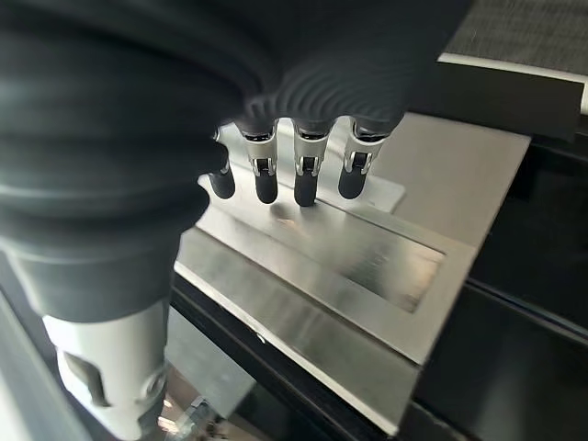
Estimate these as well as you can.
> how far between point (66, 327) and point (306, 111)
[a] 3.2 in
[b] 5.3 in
a
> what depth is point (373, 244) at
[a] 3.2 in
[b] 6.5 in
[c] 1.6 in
b
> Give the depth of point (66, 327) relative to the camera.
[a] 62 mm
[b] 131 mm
a
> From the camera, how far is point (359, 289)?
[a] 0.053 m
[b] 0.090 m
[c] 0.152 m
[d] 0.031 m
c
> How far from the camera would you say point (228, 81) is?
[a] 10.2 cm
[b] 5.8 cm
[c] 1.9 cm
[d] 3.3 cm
b
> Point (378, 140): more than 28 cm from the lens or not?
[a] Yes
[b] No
b
